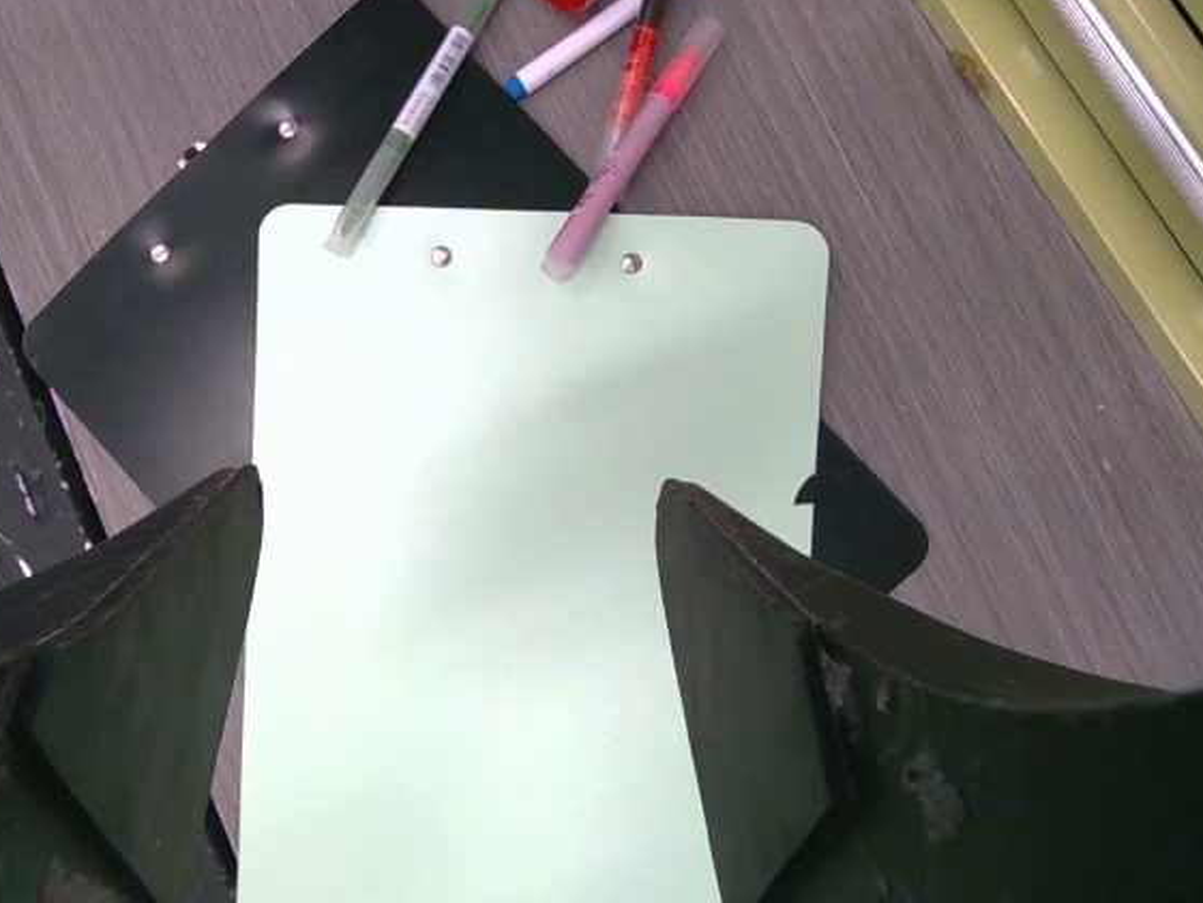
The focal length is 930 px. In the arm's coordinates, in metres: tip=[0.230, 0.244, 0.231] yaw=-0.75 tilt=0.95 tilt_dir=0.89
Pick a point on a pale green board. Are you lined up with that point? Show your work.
Pale green board: pixel (487, 400)
Spot straight below the gripper: (515, 470)
Gap right in the picture ≈ -0.010 m
Gap up in the picture ≈ 0.027 m
Picture right, in the arm's axes = (cos(yaw), sin(yaw)) = (cos(-0.75), sin(-0.75)) = (0.732, -0.682)
Picture up, in the arm's axes = (-sin(yaw), cos(yaw)) = (0.682, 0.732)
Move = gap right · picture right + gap up · picture up = -0.010 · (0.732, -0.682) + 0.027 · (0.682, 0.732) = (0.011, 0.027) m
Goal = tip + move = (0.230, 0.244) + (0.011, 0.027) = (0.241, 0.271) m
Length of the move = √(0.011² + 0.027²) = 0.029 m
Lined up (within 0.02 m)? 0.029 ≥ 0.02, so no
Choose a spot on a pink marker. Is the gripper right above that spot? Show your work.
Pink marker: pixel (702, 39)
Spot straight below the gripper: (515, 470)
Gap right in the picture ≈ 0.072 m
Gap up in the picture ≈ 0.164 m
Picture right, in the arm's axes = (cos(yaw), sin(yaw)) = (cos(-0.75), sin(-0.75)) = (0.732, -0.682)
Picture up, in the arm's axes = (-sin(yaw), cos(yaw)) = (0.682, 0.732)
Move = gap right · picture right + gap up · picture up = 0.072 · (0.732, -0.682) + 0.164 · (0.682, 0.732) = (0.165, 0.071) m
Goal = tip + move = (0.230, 0.244) + (0.165, 0.071) = (0.395, 0.315) m
Length of the move = √(0.165² + 0.071²) = 0.180 m
Lined up (within 0.02 m)? 0.180 ≥ 0.02, so no
